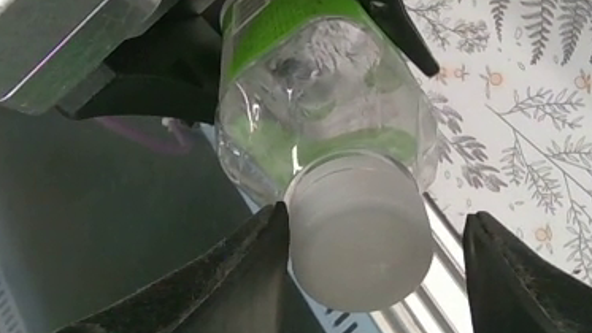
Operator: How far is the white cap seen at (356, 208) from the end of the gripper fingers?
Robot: 1.8 cm
